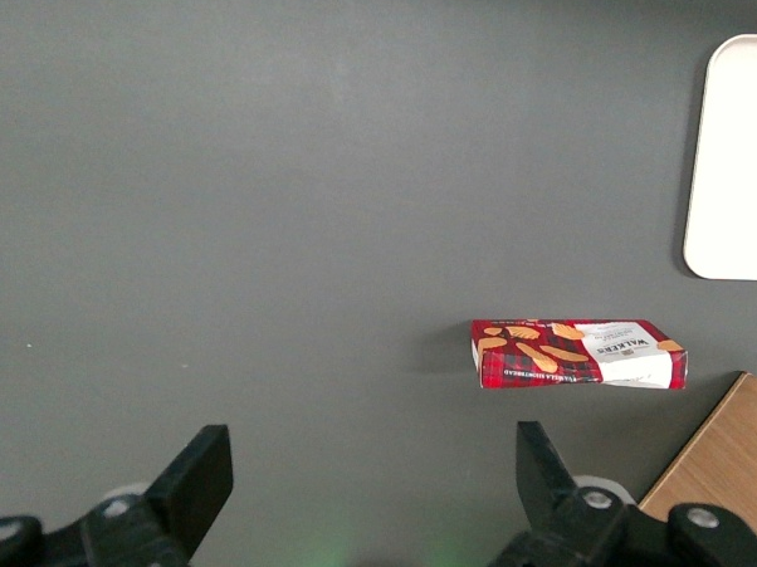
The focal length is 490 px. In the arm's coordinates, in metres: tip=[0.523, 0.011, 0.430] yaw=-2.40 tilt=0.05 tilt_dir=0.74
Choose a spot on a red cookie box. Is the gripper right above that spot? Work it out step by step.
Red cookie box: at (579, 355)
Where the gripper would land: (410, 256)
Gap right in the image ≈ 0.181 m
Gap up in the image ≈ -0.098 m
Image right, in the arm's axes = (cos(yaw), sin(yaw)) = (cos(-2.40), sin(-2.40)) = (-0.737, -0.675)
Image up, in the arm's axes = (-sin(yaw), cos(yaw)) = (0.675, -0.737)
Move = gap right * image right + gap up * image up = 0.181 * (-0.737, -0.675) + (-0.098) * (0.675, -0.737) = (-0.200, -0.050) m
Target = tip + move = (0.523, 0.011) + (-0.200, -0.050) = (0.323, -0.039) m
Distance to move = sqrt((-0.200)^2 + (-0.050)^2) = 0.206 m
Lined up (within 0.02 m)? 0.206 >= 0.02, so no
